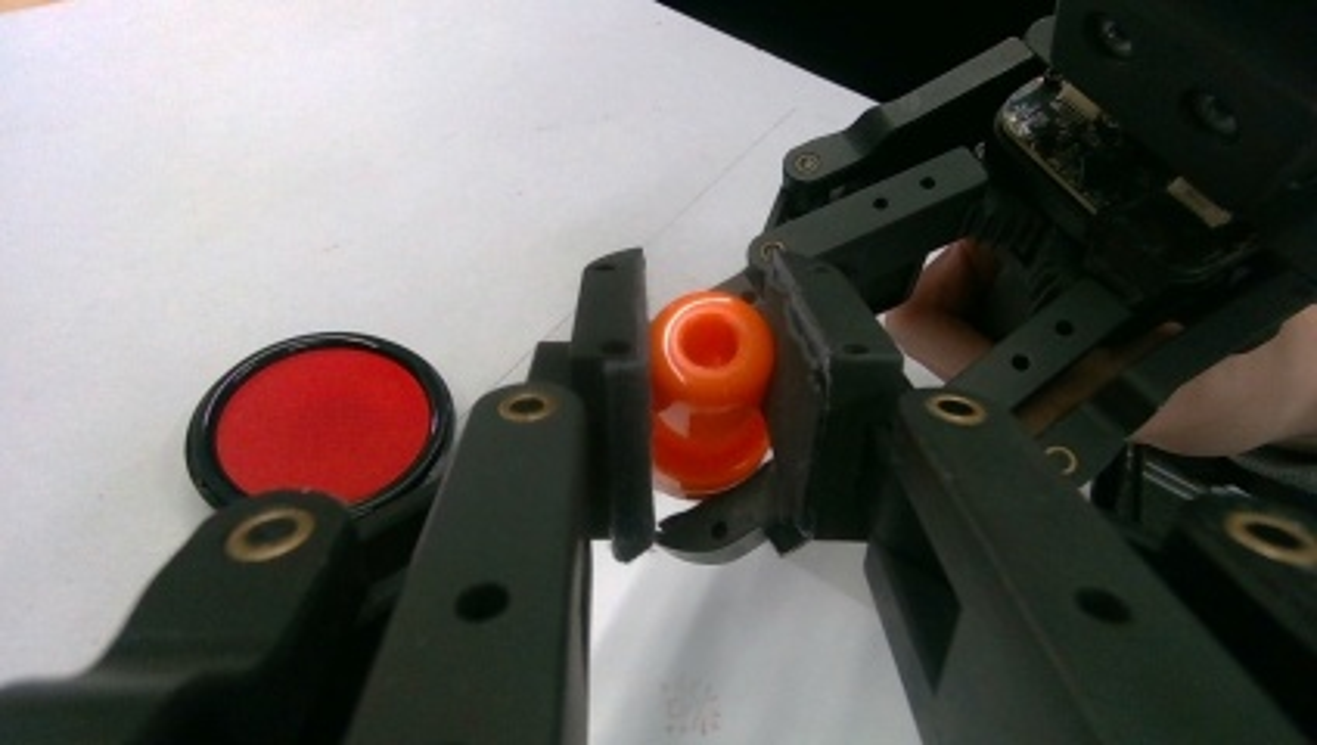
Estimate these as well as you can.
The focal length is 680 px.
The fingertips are 11 cm off the tabletop.
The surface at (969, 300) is 8 cm above the tabletop.
